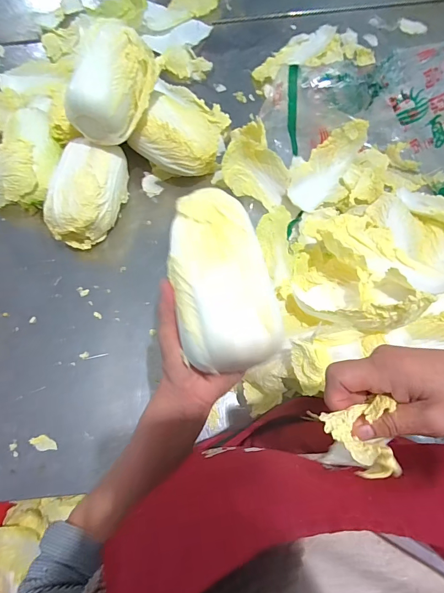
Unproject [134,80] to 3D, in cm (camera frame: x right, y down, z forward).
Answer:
(-13.3, -32.7, 56.6)

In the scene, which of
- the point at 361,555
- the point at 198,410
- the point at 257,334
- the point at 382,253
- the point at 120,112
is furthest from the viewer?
the point at 120,112

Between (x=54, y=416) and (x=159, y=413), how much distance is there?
0.322 meters

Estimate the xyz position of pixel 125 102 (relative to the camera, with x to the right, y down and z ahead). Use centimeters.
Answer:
(-14.5, -28.9, 55.8)

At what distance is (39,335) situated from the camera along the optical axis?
1.971 feet

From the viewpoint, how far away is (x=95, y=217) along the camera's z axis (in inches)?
23.50

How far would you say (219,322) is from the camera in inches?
10.90

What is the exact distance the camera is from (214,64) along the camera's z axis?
0.781 m

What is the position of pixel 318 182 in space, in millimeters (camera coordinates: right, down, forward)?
(169, -198, 625)

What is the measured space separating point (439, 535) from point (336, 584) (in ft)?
0.197

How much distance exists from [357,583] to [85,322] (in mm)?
538

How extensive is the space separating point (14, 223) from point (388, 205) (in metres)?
0.669

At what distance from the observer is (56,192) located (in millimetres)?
589

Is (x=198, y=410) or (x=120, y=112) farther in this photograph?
(x=120, y=112)

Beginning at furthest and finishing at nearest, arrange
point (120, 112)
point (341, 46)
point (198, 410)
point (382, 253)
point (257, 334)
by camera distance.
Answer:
point (341, 46), point (120, 112), point (382, 253), point (198, 410), point (257, 334)

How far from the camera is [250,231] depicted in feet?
1.060

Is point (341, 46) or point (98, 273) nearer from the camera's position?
point (98, 273)

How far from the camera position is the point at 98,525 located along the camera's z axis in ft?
0.926

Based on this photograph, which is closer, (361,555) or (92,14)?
(361,555)

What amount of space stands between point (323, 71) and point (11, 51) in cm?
71.2

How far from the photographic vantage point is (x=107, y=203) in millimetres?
607

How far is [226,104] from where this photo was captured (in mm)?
741

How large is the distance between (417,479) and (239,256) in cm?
20.4
